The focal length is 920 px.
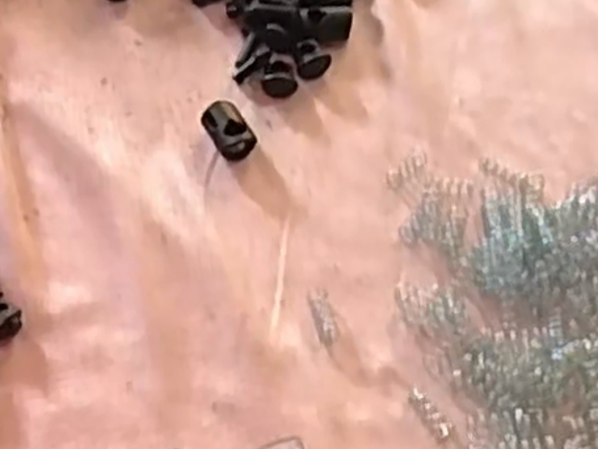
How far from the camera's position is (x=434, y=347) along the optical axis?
282 mm

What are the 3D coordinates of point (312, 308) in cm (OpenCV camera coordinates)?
(0.4, 2.6, 28.5)

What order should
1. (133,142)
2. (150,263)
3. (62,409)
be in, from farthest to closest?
(133,142), (150,263), (62,409)

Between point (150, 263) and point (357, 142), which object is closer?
point (150, 263)

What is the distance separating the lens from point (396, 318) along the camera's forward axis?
288 mm

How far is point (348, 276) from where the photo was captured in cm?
29.5

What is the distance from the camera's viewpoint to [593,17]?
0.37 meters

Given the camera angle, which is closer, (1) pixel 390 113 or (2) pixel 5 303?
(2) pixel 5 303

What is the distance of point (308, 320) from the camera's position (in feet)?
0.93

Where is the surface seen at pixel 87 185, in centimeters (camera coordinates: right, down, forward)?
(-7.0, -1.3, 30.1)

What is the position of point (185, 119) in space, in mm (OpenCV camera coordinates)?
(-40, -37, 325)

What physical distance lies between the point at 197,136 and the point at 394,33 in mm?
91

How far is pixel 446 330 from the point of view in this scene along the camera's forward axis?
0.937 feet

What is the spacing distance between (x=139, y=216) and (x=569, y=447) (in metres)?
0.14

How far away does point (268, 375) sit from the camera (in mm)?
269

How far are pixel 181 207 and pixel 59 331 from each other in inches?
2.25

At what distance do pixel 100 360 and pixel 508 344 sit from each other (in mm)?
121

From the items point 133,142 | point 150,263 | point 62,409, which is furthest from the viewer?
point 133,142

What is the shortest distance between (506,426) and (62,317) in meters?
0.13

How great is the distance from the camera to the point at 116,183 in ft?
0.98

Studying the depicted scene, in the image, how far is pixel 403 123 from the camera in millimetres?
333

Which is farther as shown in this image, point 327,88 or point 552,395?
point 327,88

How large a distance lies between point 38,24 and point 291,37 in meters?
0.10
